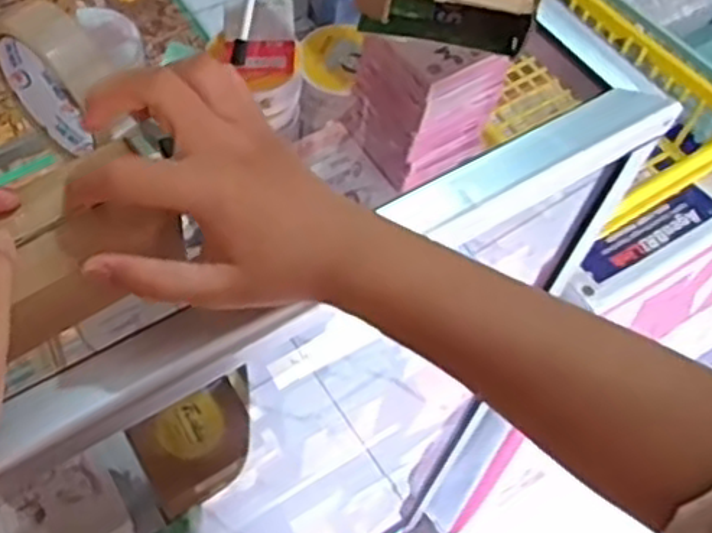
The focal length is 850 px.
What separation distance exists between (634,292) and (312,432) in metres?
0.705

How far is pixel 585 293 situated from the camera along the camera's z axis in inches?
28.42

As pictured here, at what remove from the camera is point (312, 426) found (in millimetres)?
1342

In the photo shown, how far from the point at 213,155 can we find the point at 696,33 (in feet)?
2.251

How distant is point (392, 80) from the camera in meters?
0.608

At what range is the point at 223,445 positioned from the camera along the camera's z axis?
589 millimetres

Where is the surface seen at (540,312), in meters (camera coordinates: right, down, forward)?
(0.084, 0.019, 0.421)

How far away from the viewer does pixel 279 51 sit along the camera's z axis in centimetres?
65.5

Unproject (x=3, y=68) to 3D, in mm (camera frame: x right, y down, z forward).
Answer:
(-190, -106, 427)

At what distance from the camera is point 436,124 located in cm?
61.7

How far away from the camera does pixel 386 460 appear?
134.5cm

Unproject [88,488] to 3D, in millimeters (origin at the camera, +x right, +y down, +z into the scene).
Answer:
(-174, 142, 557)

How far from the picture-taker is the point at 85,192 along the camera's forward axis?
352mm

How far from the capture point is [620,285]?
73.9 cm
